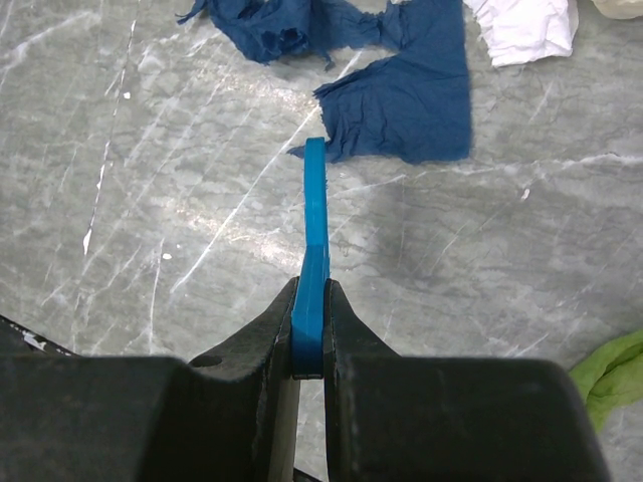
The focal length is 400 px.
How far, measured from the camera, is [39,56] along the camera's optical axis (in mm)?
355

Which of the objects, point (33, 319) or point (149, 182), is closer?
point (149, 182)

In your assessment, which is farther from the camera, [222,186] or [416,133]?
[222,186]

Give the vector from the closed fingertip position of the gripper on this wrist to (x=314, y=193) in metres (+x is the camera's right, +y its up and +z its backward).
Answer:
(0.000, 0.037, -0.009)

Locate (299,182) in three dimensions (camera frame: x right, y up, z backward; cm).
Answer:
(-2.3, 4.4, -30.8)

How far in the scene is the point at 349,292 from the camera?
0.309m

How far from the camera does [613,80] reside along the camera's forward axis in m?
0.249

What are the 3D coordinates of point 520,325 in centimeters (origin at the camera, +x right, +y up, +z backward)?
(13.7, -6.2, -28.0)

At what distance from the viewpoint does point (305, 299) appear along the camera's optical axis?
11.3 cm

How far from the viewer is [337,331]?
91 millimetres

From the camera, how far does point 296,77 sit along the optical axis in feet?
0.981

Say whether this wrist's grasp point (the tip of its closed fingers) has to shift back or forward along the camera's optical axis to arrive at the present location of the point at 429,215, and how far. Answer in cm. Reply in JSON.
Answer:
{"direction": "forward", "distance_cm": 13.8}

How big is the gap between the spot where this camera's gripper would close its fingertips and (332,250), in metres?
0.159

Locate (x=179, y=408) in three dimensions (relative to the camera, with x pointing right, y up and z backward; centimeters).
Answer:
(-1.3, -1.5, -3.5)

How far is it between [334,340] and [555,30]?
0.838ft

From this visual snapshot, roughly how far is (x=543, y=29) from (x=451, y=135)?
8.1cm

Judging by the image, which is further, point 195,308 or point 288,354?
point 195,308

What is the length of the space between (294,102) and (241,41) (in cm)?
5.6

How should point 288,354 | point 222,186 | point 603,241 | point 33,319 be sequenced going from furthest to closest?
point 33,319 → point 222,186 → point 603,241 → point 288,354

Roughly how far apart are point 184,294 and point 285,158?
151 mm

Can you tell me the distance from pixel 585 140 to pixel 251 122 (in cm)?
23.7

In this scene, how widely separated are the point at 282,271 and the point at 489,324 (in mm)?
162

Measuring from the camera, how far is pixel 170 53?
32.3cm

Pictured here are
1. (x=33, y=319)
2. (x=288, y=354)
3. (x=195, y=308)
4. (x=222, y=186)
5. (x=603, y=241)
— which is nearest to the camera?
(x=288, y=354)

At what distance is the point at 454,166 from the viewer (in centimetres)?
27.8

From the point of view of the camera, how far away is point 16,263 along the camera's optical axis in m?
0.393

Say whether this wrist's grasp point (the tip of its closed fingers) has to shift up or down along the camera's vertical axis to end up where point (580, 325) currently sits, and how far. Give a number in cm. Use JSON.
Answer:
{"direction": "down", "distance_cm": 4.2}
